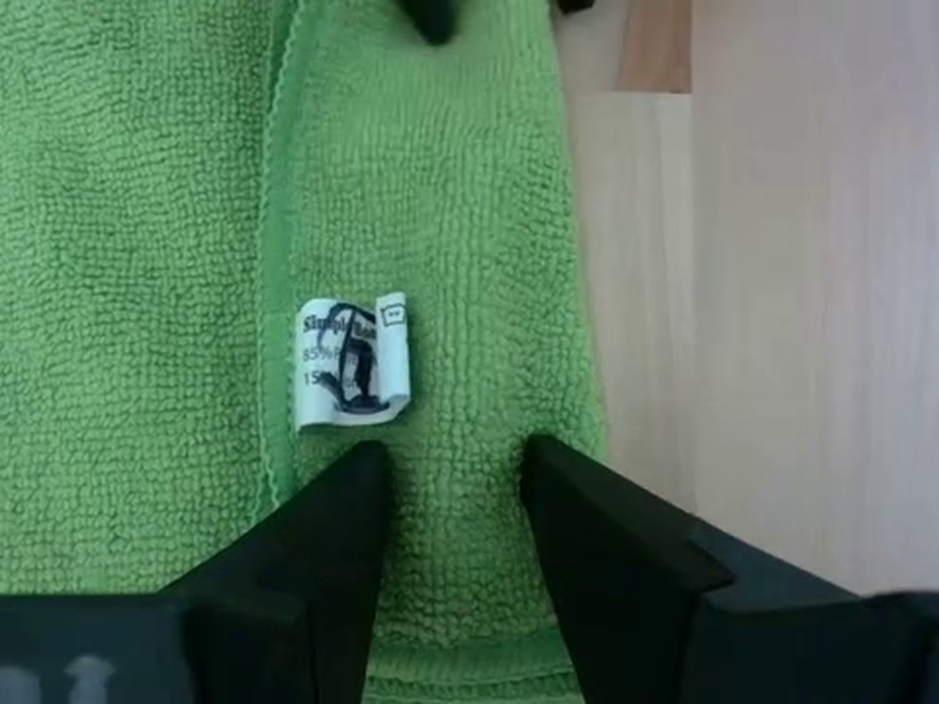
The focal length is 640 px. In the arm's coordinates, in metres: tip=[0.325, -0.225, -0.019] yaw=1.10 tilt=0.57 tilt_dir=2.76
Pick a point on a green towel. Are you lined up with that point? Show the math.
Green towel: pixel (83, 176)
Spot straight below the gripper: (453, 469)
Offset right in the image ≈ -0.068 m
Offset up in the image ≈ 0.054 m
Image right, in the arm's axes = (cos(yaw), sin(yaw)) = (cos(1.10), sin(1.10)) = (0.454, 0.891)
Image up, in the arm's axes = (-sin(yaw), cos(yaw)) = (-0.891, 0.454)
Move = offset right × image right + offset up × image up = -0.068 × (0.454, 0.891) + 0.054 × (-0.891, 0.454) = (-0.079, -0.036) m
Goal = tip + move = (0.325, -0.225) + (-0.079, -0.036) = (0.246, -0.261) m
Length of the move = √((-0.079)² + (-0.036)²) = 0.087 m
Lined up (within 0.02 m)? 0.087 ≥ 0.02, so no
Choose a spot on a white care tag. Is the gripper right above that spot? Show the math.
White care tag: pixel (353, 360)
Spot straight below the gripper: (453, 469)
Offset right in the image ≈ -0.016 m
Offset up in the image ≈ 0.016 m
Image right, in the arm's axes = (cos(yaw), sin(yaw)) = (cos(1.10), sin(1.10)) = (0.454, 0.891)
Image up, in the arm's axes = (-sin(yaw), cos(yaw)) = (-0.891, 0.454)
Move = offset right × image right + offset up × image up = -0.016 × (0.454, 0.891) + 0.016 × (-0.891, 0.454) = (-0.022, -0.007) m
Goal = tip + move = (0.325, -0.225) + (-0.022, -0.007) = (0.303, -0.232) m
Length of the move = √((-0.022)² + (-0.007)²) = 0.023 m
Lined up (within 0.02 m)? 0.023 ≥ 0.02, so no
